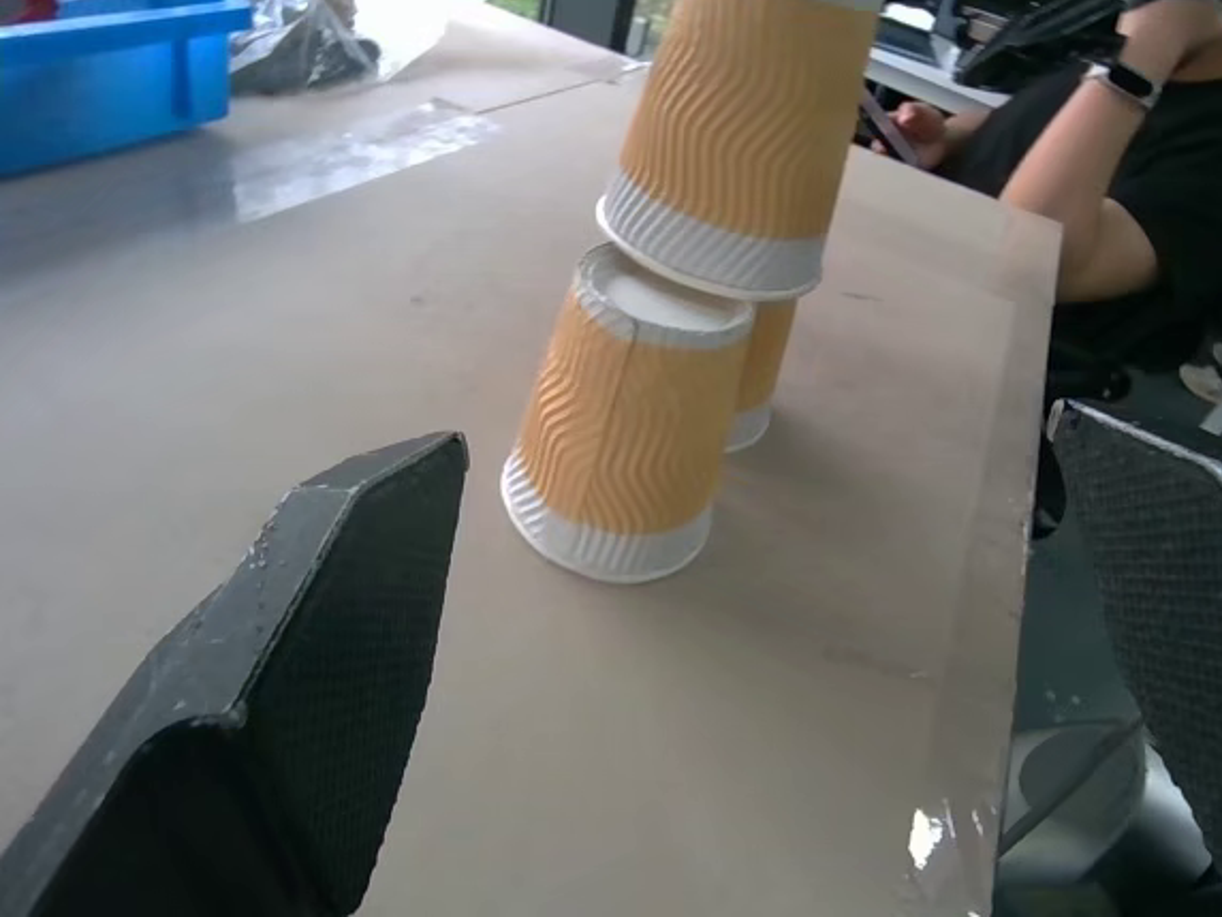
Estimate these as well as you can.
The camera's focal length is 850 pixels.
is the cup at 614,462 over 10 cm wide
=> no
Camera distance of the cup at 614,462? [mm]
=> Depth: 238 mm.
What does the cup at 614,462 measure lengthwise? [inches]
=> Somewhere around 3 in.
